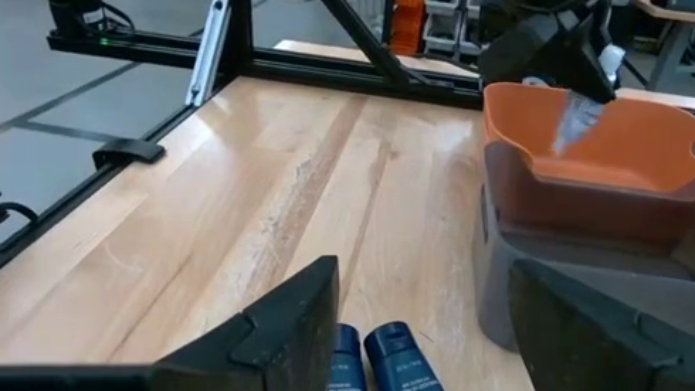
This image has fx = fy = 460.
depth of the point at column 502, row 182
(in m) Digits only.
0.35
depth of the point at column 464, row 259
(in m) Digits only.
0.35
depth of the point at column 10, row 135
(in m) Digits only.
2.09
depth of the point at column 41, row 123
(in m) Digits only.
2.20
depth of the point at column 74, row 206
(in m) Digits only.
0.38
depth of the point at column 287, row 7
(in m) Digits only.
3.88
